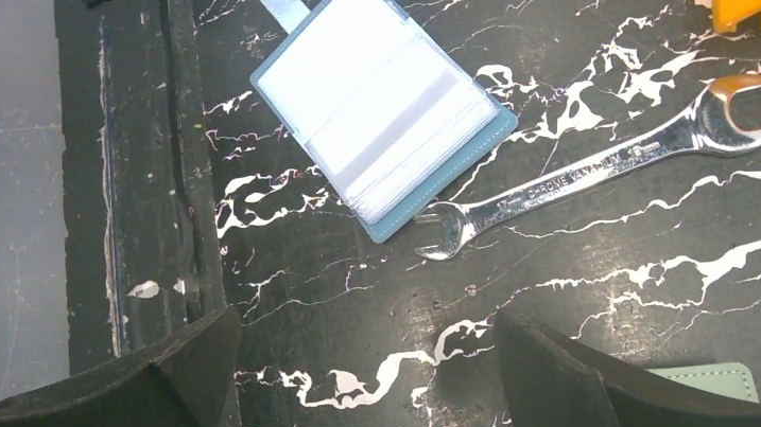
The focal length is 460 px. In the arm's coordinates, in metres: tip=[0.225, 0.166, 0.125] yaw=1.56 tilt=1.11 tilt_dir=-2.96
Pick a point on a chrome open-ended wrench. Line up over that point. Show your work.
Chrome open-ended wrench: pixel (703, 131)
Spot straight below the gripper: (440, 331)
Offset right in the picture ≈ 0.133 m
Offset up in the picture ≈ 0.089 m
Picture right, in the arm's axes = (cos(yaw), sin(yaw)) = (cos(1.56), sin(1.56)) = (0.011, 1.000)
Picture up, in the arm's axes = (-sin(yaw), cos(yaw)) = (-1.000, 0.011)
Move = offset right × picture right + offset up × picture up = 0.133 × (0.011, 1.000) + 0.089 × (-1.000, 0.011) = (-0.088, 0.134) m
Goal = tip + move = (0.225, 0.166) + (-0.088, 0.134) = (0.137, 0.300) m
Distance to move = √((-0.088)² + 0.134²) = 0.160 m
Lined up before the move (within 0.02 m)? 0.160 ≥ 0.02, so no
